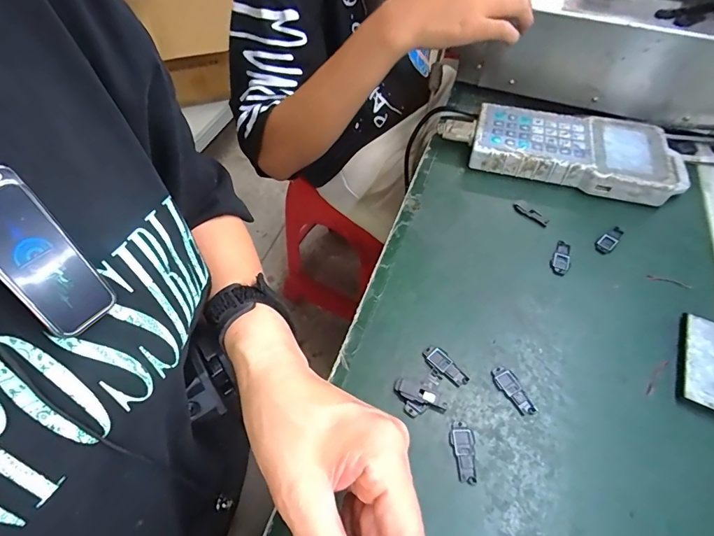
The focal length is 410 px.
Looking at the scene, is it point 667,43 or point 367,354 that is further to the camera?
point 667,43

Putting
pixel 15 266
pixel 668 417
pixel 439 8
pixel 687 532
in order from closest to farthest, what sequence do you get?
pixel 15 266 → pixel 687 532 → pixel 668 417 → pixel 439 8

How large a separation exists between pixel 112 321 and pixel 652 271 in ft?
1.415

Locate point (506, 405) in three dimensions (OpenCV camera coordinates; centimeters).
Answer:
(11.3, 10.4, 30.9)

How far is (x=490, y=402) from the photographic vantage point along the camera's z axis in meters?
0.309

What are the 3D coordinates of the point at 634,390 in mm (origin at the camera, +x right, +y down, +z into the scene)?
(213, 94, 314)

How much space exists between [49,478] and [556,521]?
0.931 ft

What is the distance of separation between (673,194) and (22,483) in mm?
547

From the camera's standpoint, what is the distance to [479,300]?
37.2 cm

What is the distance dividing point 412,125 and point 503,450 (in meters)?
0.543

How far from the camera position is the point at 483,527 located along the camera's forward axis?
10.38 inches

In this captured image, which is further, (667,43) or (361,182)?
(361,182)

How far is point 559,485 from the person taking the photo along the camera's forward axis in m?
0.279

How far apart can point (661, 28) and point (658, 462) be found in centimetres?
42.1

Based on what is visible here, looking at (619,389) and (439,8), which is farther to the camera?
(439,8)

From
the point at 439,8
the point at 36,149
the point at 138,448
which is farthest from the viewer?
the point at 439,8

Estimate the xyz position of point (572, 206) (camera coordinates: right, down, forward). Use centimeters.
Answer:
(22.4, -6.4, 42.6)

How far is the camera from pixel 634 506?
271 mm

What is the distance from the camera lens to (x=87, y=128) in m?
0.194

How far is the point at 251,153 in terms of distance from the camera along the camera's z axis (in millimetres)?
571

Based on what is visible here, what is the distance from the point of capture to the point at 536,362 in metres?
0.330

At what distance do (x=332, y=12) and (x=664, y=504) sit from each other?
610mm

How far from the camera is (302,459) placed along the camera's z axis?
0.193m
